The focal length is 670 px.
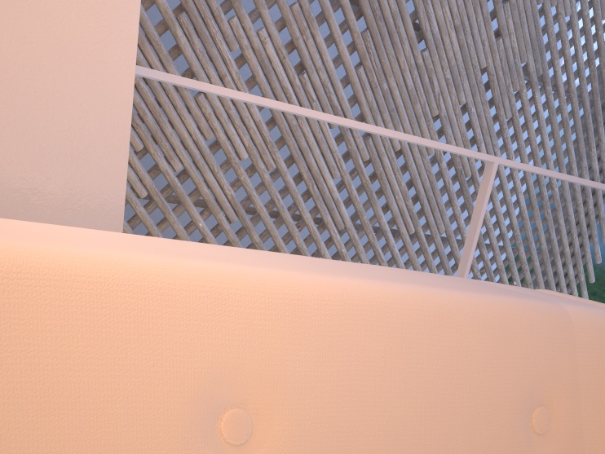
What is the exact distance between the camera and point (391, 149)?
3072 millimetres

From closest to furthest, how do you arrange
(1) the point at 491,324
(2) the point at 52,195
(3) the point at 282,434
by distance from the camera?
(3) the point at 282,434 → (1) the point at 491,324 → (2) the point at 52,195

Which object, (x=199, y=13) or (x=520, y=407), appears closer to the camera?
(x=520, y=407)

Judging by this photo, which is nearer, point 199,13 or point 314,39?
point 199,13

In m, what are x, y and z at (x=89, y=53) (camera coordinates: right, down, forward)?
(-0.19, -0.14, 0.67)

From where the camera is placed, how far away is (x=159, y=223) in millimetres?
2539

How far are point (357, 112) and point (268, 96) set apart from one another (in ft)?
5.95

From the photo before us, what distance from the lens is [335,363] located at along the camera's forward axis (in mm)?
378

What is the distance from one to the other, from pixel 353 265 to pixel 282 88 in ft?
7.48

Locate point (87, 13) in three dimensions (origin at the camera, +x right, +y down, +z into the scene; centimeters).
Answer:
(-19, -17, 67)

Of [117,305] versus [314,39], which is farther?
[314,39]

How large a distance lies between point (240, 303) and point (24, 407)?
4.7 inches

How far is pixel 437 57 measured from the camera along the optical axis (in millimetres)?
3142

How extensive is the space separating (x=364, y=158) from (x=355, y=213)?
0.76 feet

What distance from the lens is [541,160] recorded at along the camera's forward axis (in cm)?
380

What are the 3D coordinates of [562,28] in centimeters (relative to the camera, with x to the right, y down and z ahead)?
(117, -83, 360)

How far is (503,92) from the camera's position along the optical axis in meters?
3.43

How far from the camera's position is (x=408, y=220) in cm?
320

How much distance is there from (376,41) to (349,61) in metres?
0.15

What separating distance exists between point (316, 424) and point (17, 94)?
1.42 feet

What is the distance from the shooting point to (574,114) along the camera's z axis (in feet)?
12.4

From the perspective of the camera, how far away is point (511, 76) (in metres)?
3.45

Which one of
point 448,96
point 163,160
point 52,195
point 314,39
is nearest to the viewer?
point 52,195
